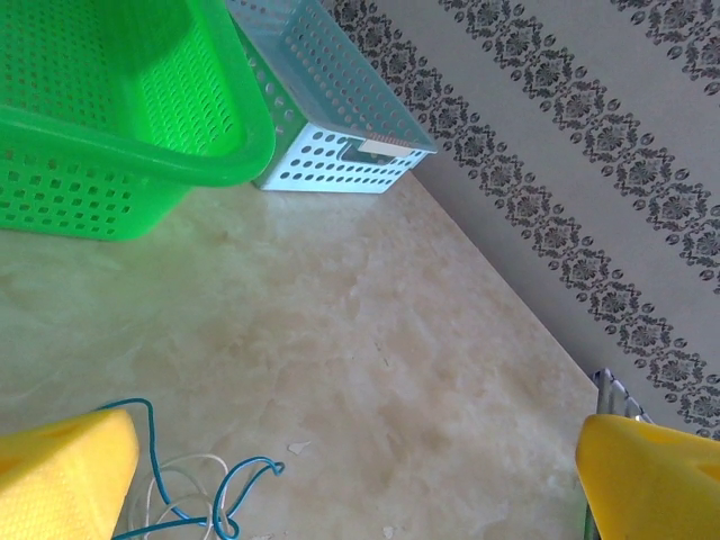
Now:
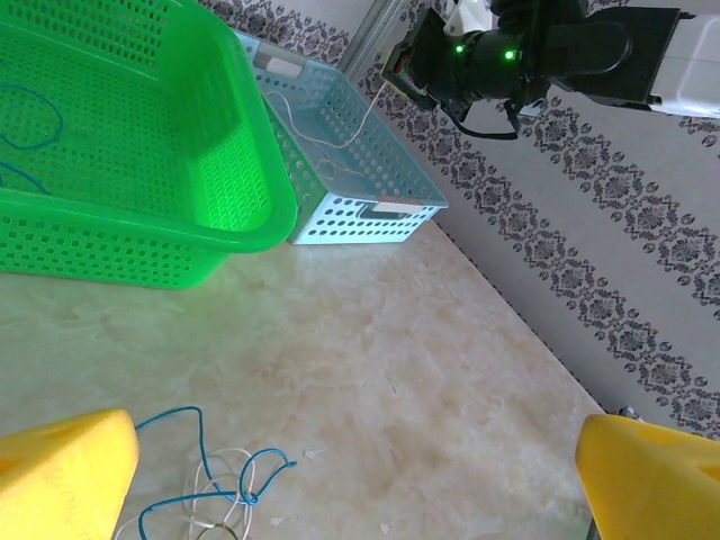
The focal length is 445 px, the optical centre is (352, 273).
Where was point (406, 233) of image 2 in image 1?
[388, 183]
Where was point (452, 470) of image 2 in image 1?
[454, 452]
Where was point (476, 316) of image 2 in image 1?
[462, 277]
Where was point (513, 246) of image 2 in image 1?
[495, 203]
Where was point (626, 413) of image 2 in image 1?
[603, 377]
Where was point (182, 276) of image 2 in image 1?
[119, 221]
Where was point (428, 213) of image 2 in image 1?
[414, 159]
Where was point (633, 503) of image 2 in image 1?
on the gripper
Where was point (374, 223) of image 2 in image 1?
[355, 167]
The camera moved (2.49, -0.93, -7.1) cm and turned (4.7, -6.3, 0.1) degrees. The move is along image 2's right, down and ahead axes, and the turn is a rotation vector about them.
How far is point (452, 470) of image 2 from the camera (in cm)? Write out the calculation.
Match in image 1: (454, 452)
Lens distortion: small
Without the rotation = (454, 452) rotated by (-4.7, 6.3, -0.1) degrees = (513, 503)
Parallax in x = 513 − 452 = 61 px
Pixels from centre = 513 − 352 = 161 px
Depth = (focal length × move right − pixels from centre × move ahead) / parallax = (445 × 2.49 − 161 × (-7.1)) / 61 = (1108.05 − (-1143.1)) / 61 = 2251.15 / 61 = 36.9 cm
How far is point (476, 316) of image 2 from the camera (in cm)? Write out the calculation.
Match in image 1: (462, 277)
Lens distortion: small
Without the rotation = (462, 277) rotated by (-4.7, 6.3, -0.1) degrees = (516, 314)
Parallax in x = 516 − 476 = 40 px
Pixels from centre = 516 − 352 = 164 px
Depth = (focal length × move right − pixels from centre × move ahead) / parallax = (445 × 2.49 − 164 × (-7.1)) / 40 = (1108.05 − (-1164.4)) / 40 = 2272.45 / 40 = 56.8 cm
